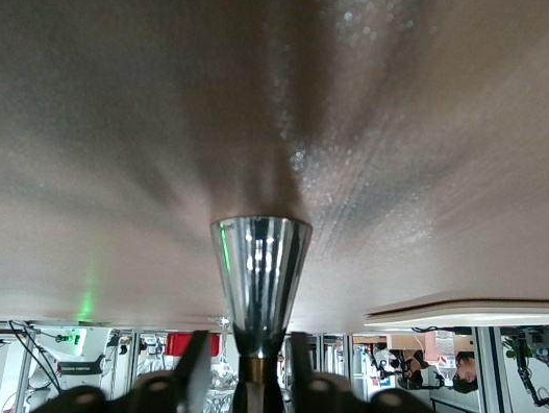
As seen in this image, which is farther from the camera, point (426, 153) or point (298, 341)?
point (298, 341)

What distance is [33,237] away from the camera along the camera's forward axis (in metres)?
0.182

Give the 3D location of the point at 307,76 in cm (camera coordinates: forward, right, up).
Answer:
(6.9, 0.6, 2.2)

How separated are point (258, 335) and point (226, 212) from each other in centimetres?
4.5

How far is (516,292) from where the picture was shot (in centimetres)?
34.0

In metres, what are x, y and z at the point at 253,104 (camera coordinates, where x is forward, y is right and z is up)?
(0.076, -0.004, 0.019)

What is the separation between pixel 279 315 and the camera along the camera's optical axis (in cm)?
14.4

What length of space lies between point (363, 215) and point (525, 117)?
6.7cm

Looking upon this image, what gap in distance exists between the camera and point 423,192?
11.7 cm

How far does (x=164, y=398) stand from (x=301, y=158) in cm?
7.6

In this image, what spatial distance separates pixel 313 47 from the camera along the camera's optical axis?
63mm

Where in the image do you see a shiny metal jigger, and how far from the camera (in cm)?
[260,275], 14.2 cm

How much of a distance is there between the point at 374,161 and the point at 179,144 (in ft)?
0.150

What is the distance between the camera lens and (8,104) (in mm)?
77

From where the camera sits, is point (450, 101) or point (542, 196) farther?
point (542, 196)

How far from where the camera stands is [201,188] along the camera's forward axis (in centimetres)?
11.6

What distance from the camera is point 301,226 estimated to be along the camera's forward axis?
0.149 m

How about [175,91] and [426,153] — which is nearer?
[175,91]
